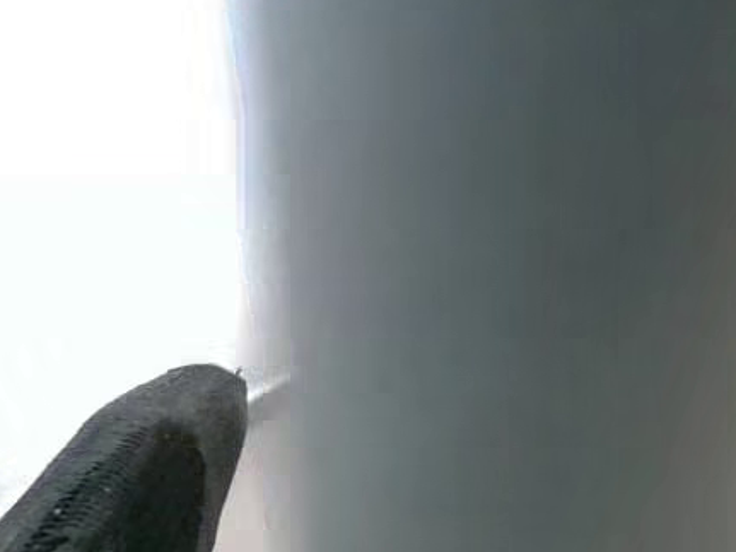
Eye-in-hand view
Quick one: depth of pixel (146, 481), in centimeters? 7.1 centimeters
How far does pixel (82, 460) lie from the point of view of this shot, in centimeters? 7.2 centimeters
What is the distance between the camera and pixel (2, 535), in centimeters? 6.5 centimeters
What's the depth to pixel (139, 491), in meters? 0.070 meters
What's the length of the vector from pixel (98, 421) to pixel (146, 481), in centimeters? 1.1 centimeters
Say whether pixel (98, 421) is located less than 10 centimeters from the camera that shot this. yes
